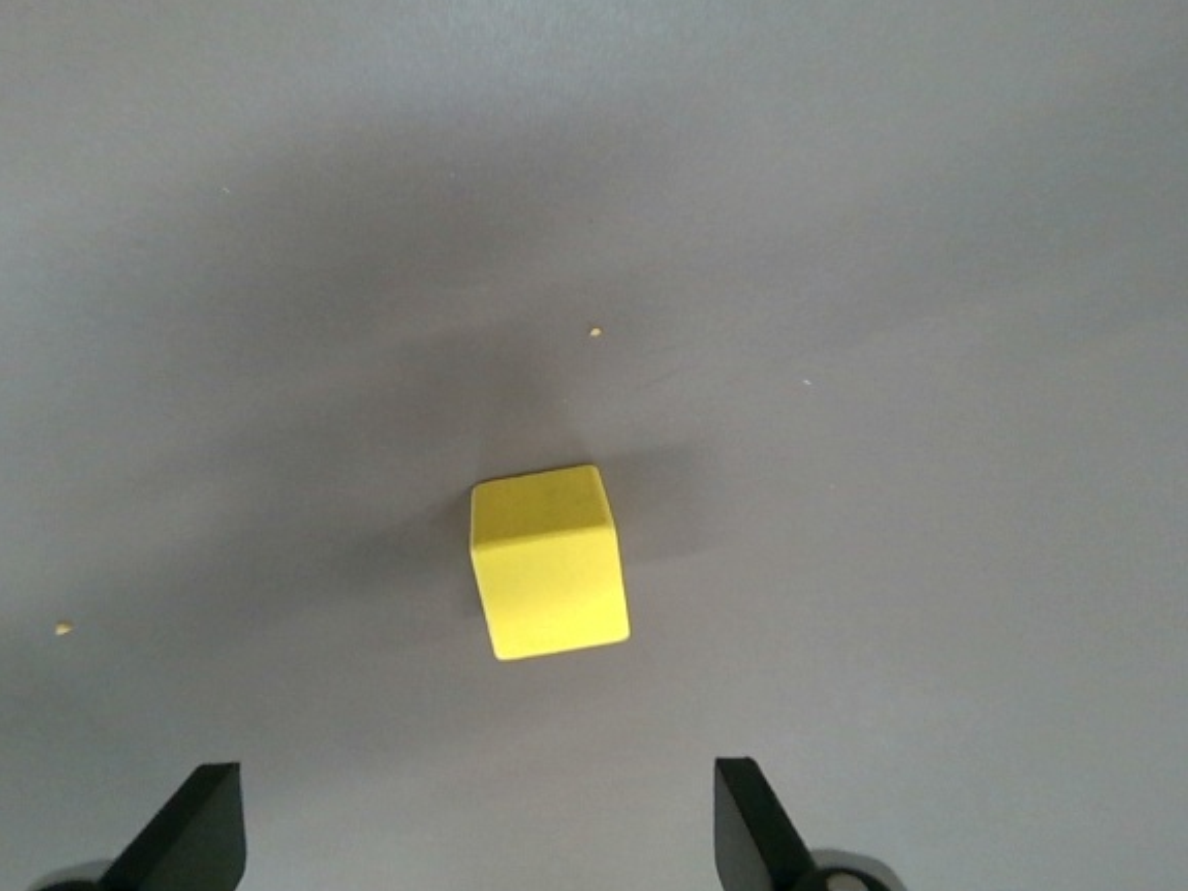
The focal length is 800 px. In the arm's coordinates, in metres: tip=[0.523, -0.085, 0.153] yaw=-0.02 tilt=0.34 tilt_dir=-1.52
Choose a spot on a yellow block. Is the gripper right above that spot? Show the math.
Yellow block: pixel (548, 563)
Where the gripper would land: (487, 458)
Error right in the image ≈ 0.020 m
Error up in the image ≈ -0.017 m
Image right, in the arm's axes = (cos(yaw), sin(yaw)) = (cos(-0.02), sin(-0.02)) = (1.000, -0.020)
Image up, in the arm's axes = (-sin(yaw), cos(yaw)) = (0.020, 1.000)
Move = error right × image right + error up × image up = 0.020 × (1.000, -0.020) + (-0.017) × (0.020, 1.000) = (0.020, -0.017) m
Target = tip + move = (0.523, -0.085) + (0.020, -0.017) = (0.543, -0.102) m
Length of the move = √(0.020² + (-0.017)²) = 0.026 m
Lined up (within 0.02 m)? 0.026 ≥ 0.02, so no
